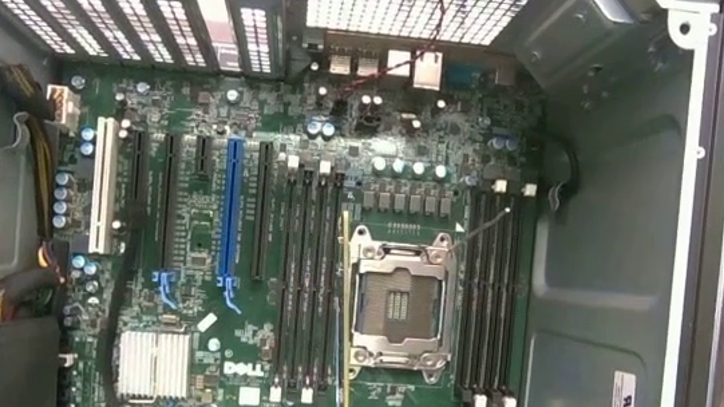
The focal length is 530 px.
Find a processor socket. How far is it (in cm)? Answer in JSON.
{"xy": [402, 281], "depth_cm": 35.5}
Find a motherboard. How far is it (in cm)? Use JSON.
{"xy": [250, 172], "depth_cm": 35.0}
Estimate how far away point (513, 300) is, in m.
0.360
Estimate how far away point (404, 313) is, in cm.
35.7
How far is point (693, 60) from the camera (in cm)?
21.4
